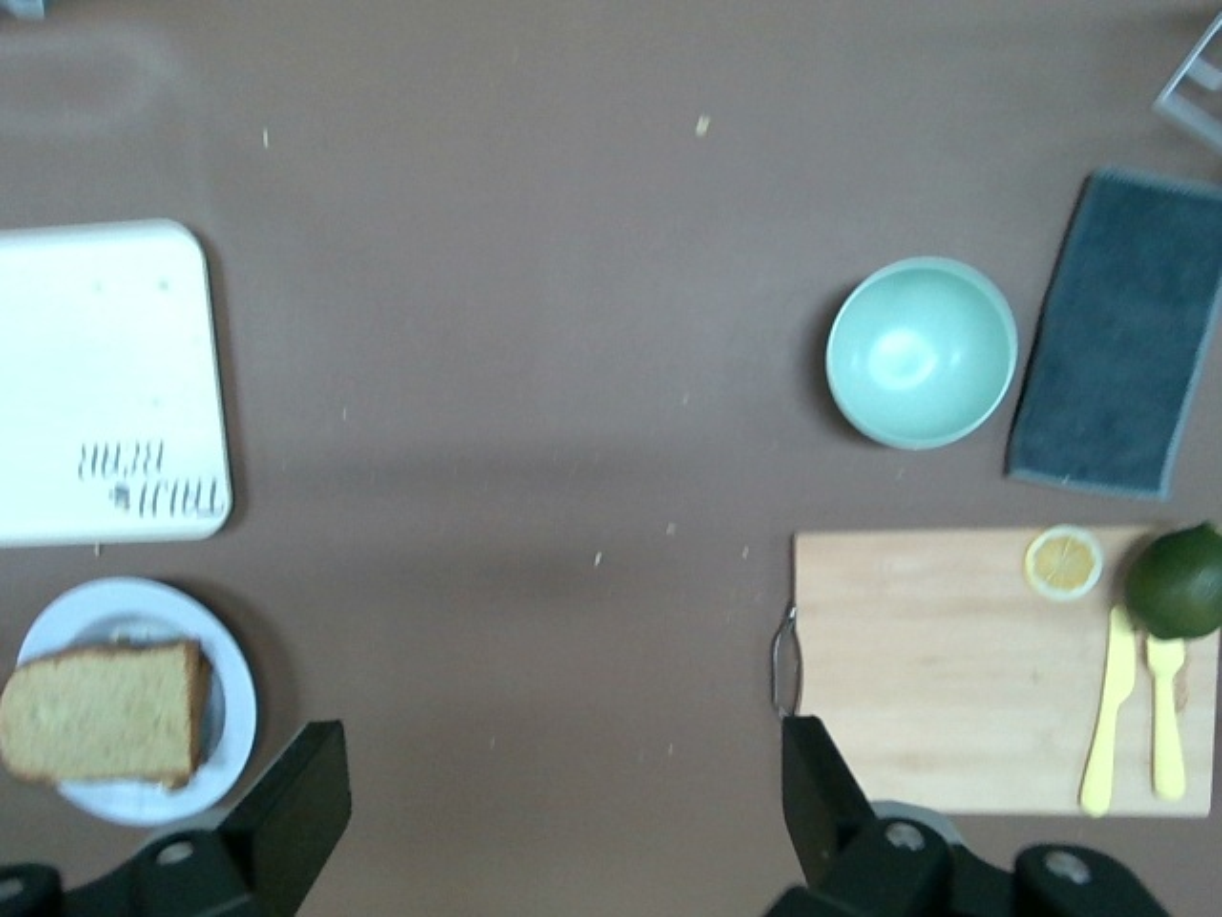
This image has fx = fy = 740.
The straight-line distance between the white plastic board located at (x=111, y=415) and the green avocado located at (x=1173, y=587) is 33.9 in.
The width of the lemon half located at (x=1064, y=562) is 2.3 in.
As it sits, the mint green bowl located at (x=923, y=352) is 1.9 in tall.
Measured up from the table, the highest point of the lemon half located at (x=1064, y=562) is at 0.6 in.
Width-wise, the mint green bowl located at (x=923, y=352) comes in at 5.1 in.
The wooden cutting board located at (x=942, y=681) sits 23.6 in from the camera.
